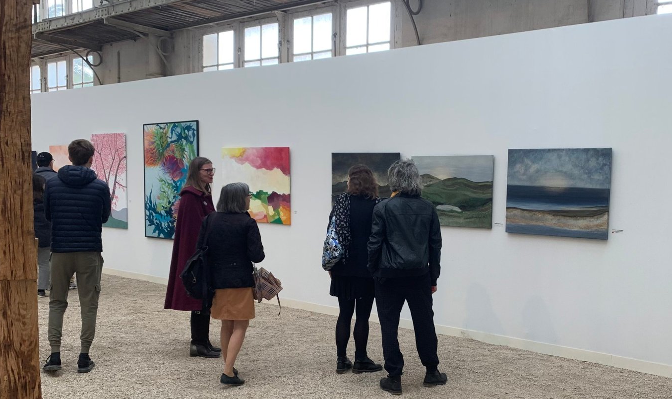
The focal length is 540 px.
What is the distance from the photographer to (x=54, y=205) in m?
4.33

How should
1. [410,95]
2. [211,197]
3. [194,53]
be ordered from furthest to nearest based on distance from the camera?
[194,53] > [410,95] > [211,197]

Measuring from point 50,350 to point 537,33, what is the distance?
213 inches

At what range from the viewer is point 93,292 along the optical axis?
4.46 m

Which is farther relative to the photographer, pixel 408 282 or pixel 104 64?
pixel 104 64

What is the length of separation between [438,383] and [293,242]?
122 inches

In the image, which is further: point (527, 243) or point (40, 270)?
point (40, 270)

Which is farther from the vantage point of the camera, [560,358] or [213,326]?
[213,326]

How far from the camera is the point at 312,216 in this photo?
22.0ft

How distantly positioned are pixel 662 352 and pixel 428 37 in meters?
5.55

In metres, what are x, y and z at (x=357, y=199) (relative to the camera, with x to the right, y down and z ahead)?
(0.17, 0.00, 4.26)

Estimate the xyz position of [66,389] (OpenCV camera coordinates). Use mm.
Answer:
(-2017, 1419, 4143)

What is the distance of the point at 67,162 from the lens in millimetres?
9570

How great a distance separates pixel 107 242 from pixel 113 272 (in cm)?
52

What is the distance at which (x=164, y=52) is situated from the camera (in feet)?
38.9

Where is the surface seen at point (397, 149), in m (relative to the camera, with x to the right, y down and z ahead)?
(0.68, -0.55, 5.96)

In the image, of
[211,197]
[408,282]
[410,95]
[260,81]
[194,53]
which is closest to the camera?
[408,282]

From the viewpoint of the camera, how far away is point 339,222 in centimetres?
424

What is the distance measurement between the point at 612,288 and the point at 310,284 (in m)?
3.45

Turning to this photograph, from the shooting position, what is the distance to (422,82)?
5.77 meters

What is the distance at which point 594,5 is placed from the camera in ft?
22.8

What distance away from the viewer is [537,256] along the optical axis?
510cm

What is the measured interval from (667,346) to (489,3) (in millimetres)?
5195
